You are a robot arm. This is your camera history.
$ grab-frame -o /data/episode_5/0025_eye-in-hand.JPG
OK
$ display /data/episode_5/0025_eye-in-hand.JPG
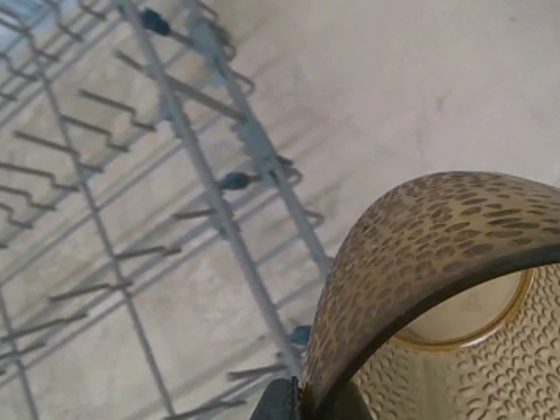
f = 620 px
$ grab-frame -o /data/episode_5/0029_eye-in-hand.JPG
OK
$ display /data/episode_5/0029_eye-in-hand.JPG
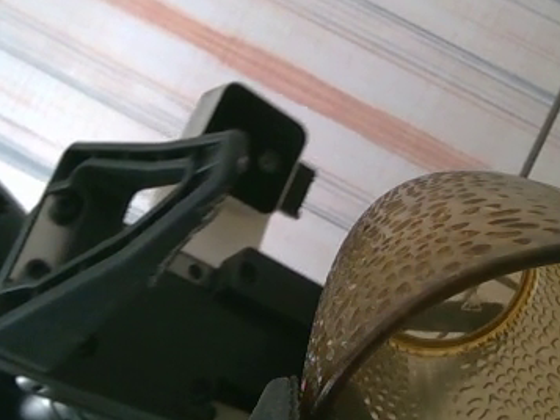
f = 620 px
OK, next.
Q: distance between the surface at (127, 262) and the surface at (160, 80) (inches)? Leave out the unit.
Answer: 24.3
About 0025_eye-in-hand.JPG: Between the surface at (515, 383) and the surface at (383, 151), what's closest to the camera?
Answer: surface at (515, 383)
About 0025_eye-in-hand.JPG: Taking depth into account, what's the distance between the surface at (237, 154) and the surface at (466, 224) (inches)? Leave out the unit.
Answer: 13.6
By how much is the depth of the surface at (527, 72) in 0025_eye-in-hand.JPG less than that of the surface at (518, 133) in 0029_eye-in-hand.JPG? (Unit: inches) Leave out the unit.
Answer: 12.9
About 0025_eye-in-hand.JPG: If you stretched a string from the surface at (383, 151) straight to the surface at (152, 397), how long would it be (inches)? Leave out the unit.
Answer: 9.2
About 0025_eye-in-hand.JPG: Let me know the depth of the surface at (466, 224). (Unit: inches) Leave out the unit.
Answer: 3.7
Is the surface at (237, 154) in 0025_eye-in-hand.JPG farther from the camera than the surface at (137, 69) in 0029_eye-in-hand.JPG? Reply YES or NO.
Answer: NO.
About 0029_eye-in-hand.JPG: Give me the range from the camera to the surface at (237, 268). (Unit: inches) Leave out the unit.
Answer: 8.2
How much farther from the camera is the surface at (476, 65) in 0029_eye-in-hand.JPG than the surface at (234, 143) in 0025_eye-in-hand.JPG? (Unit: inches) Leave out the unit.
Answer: 9.6
